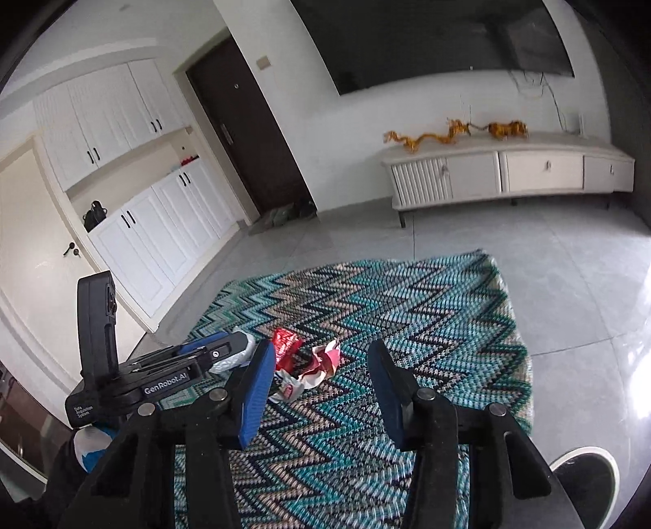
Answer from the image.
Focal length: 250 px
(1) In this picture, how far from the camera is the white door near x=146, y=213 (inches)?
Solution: 63.4
